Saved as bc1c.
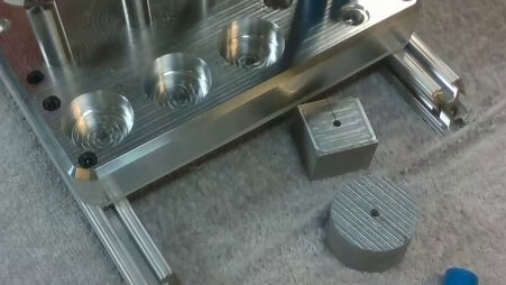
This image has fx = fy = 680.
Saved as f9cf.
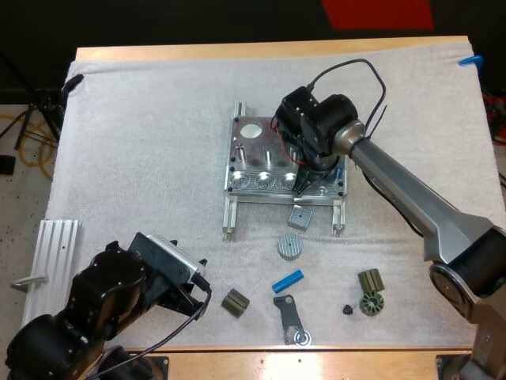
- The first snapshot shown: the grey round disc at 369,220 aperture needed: 4.8 centimeters.
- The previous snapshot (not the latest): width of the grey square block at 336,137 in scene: 4.6 centimeters.
